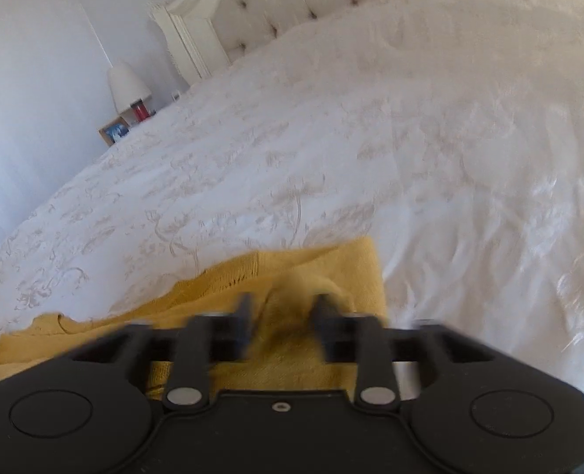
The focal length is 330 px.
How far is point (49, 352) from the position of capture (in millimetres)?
228

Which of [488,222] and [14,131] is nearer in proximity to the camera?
[488,222]

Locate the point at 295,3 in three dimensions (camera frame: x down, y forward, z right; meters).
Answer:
(-0.784, 0.901, 0.018)

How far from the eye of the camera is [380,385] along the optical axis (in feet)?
0.200

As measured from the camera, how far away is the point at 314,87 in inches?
21.53

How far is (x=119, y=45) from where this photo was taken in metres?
1.339

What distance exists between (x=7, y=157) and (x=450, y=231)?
165.8cm

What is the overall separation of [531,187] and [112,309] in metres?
0.335

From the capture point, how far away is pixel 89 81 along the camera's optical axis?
1.354 meters

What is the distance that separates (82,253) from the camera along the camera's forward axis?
1.230 ft

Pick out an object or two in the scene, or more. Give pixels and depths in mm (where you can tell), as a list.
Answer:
- bedspread (411,135): 286 mm
- garment (323,267)

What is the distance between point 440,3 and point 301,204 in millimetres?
632

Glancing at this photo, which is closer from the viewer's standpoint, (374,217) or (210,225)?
(374,217)

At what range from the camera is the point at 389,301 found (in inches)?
6.51

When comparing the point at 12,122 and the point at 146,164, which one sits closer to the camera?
the point at 146,164

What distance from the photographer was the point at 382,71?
0.489m

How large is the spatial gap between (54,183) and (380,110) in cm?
152.6

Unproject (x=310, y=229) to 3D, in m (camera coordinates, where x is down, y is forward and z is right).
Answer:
(-0.006, 0.239, 0.014)
